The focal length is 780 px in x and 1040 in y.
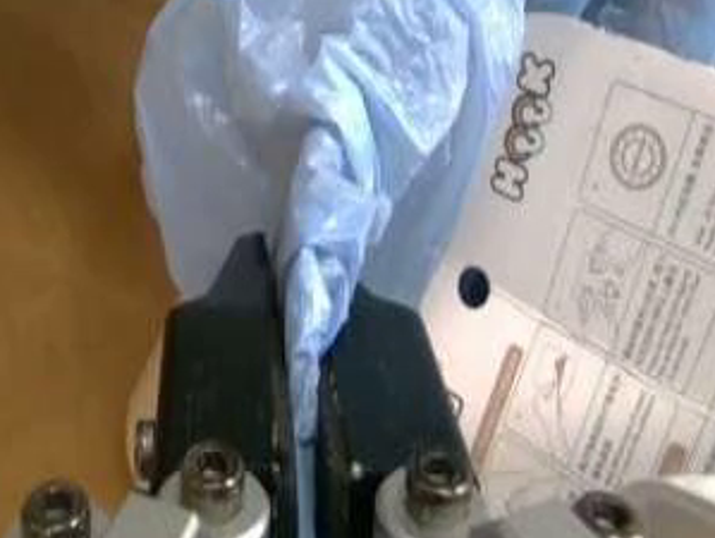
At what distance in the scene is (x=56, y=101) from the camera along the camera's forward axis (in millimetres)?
1091

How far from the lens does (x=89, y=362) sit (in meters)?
0.96

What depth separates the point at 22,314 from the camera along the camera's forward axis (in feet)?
3.06

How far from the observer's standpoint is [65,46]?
1141 millimetres

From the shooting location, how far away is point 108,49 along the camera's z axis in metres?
1.19

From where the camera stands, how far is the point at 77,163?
1.07m

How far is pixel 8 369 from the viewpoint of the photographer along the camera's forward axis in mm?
892

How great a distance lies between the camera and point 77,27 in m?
1.17
